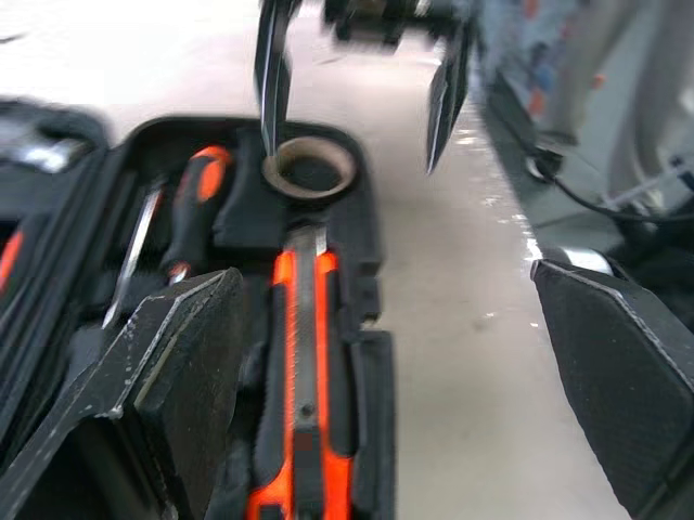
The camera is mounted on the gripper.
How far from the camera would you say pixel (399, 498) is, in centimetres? approx. 16.5 centimetres
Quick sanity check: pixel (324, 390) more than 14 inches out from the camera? nope
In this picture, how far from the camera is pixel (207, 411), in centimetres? approx. 7.1 centimetres
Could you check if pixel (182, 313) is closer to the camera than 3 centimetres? nope
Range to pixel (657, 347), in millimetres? approx. 63 millimetres
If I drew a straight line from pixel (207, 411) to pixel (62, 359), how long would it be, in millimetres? approx. 129 millimetres
